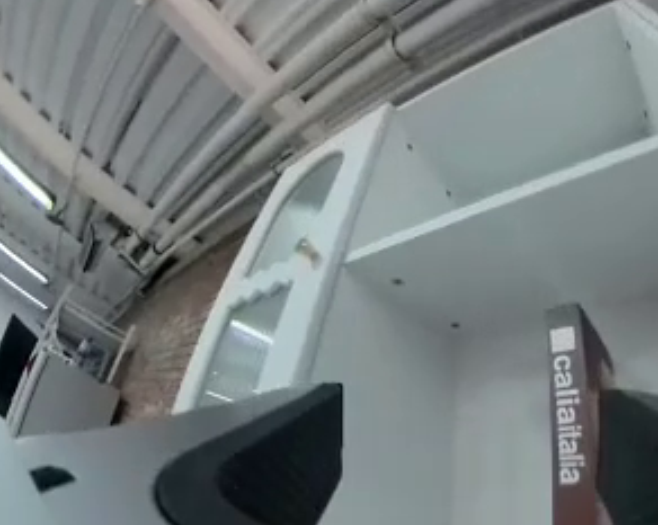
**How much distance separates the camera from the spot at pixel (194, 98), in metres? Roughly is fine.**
2.03 metres

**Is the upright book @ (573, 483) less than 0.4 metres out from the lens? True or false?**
True

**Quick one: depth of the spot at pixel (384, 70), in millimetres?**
1098 millimetres

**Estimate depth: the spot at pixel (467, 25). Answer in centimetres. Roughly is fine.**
88 centimetres

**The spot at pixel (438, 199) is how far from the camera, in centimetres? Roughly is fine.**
57 centimetres

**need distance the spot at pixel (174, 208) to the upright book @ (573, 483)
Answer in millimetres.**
2567 millimetres

